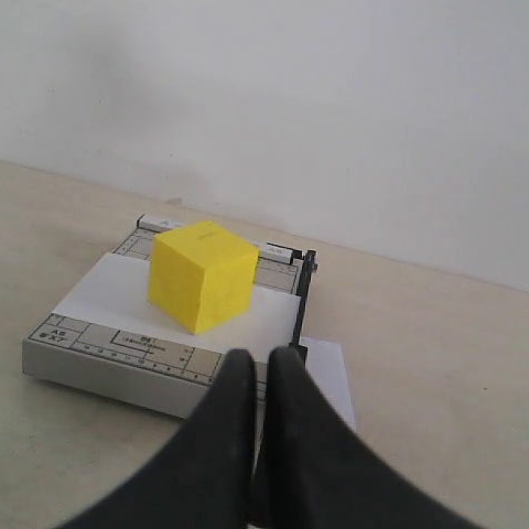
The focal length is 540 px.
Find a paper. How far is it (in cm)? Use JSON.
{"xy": [101, 292], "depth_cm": 45.0}
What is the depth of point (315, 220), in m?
0.68
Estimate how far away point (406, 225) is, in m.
0.66
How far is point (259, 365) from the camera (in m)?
0.11
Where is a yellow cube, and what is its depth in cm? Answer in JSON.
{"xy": [203, 273], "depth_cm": 39.4}
